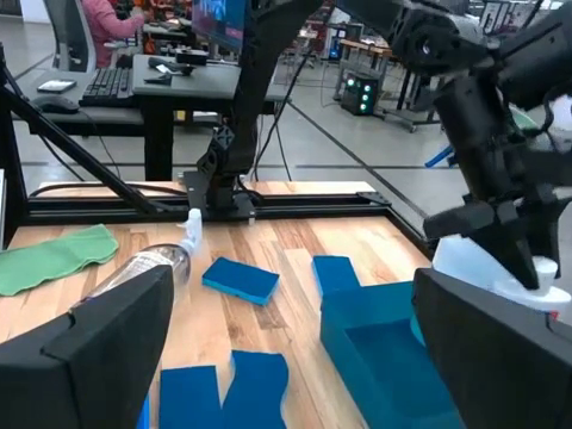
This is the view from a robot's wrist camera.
Longest visible extent of the blue sponge located at <232, 278>? No need to be exact. -> Along its longest axis, the blue sponge located at <232, 278> measures 0.11 m.
How far do you reckon the bottle located at <169, 254> is from the blue sponge located at <232, 278>? No need to be exact. -> The bottle located at <169, 254> and the blue sponge located at <232, 278> are 0.11 m apart.
